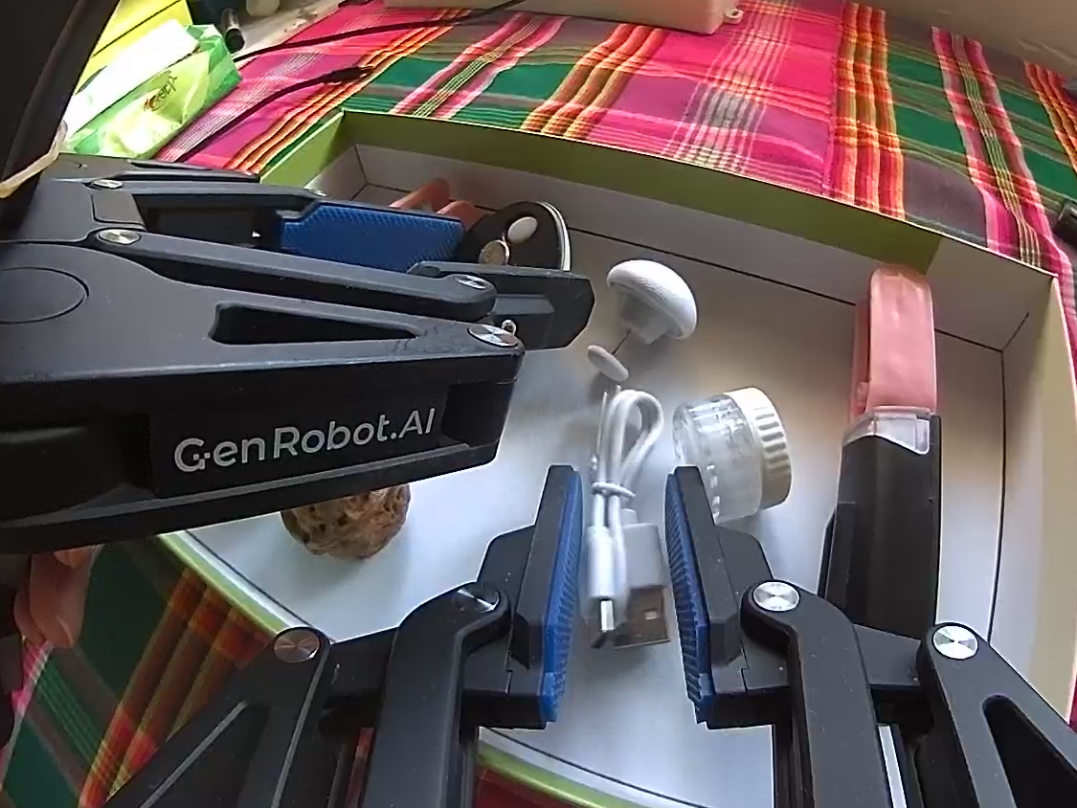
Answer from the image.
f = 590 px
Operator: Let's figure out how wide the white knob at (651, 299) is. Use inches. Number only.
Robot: 0.7
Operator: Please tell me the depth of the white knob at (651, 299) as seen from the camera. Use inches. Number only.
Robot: 5.7
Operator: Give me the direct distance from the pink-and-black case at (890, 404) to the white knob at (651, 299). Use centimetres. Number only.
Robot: 6.2
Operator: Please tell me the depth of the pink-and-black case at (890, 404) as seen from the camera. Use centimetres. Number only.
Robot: 12.3
